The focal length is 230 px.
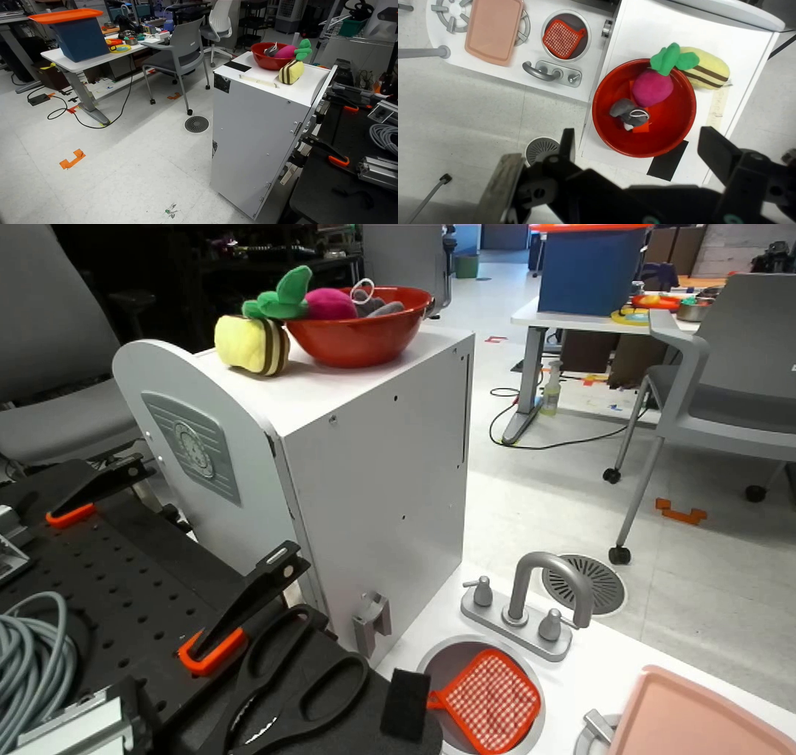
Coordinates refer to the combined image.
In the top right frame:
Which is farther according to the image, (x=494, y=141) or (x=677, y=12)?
(x=494, y=141)

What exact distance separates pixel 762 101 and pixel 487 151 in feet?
5.303

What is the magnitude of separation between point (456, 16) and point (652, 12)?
66.9 centimetres

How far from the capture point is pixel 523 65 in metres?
0.643

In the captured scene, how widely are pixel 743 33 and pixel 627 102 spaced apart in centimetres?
21.8

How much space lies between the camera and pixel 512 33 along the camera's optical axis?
73.2 centimetres

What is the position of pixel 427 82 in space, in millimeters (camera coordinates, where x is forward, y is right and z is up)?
(1289, -957, 165)

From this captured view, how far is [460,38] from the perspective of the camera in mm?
758

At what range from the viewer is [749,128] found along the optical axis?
1289mm

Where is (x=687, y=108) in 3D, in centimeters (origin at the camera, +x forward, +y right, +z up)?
(35.8, 14.3, 0.5)

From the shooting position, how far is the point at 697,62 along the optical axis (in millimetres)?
325

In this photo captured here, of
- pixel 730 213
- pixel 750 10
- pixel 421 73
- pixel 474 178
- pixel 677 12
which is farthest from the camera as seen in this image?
pixel 474 178

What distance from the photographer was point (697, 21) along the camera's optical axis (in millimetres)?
370

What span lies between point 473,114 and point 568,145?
1406mm

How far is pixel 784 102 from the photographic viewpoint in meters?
1.237

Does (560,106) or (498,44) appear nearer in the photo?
(498,44)

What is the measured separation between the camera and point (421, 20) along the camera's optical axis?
1.189 m
